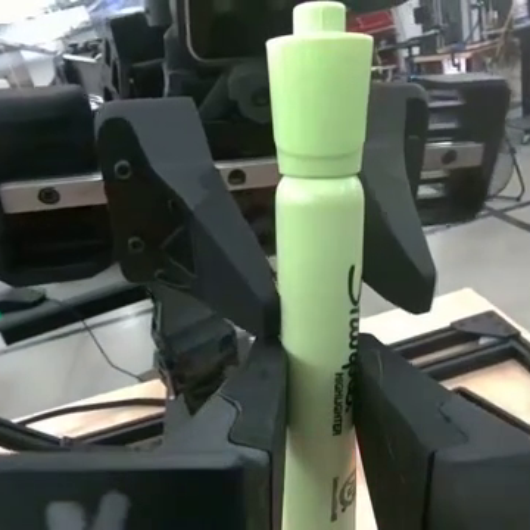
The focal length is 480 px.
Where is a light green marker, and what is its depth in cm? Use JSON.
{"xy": [320, 58], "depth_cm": 7.4}
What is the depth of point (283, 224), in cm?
8.5
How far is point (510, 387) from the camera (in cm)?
52.6
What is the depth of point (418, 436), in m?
0.063
